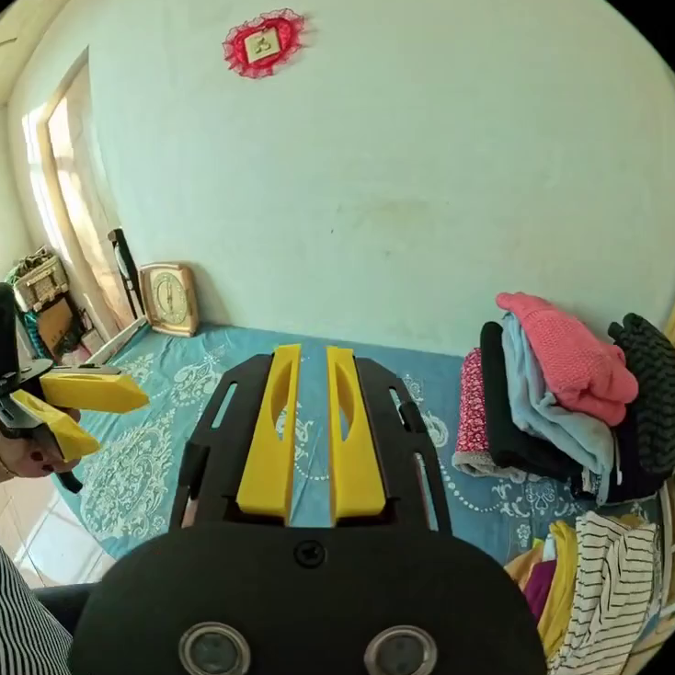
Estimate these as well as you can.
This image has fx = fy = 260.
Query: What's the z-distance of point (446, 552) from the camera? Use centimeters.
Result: The estimated depth of point (446, 552) from the camera is 4.3 cm.
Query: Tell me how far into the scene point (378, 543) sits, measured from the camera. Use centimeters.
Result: The distance from the camera to point (378, 543) is 4.5 cm.
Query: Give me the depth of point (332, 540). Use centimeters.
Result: Measured from the camera, point (332, 540) is 4.5 cm away.
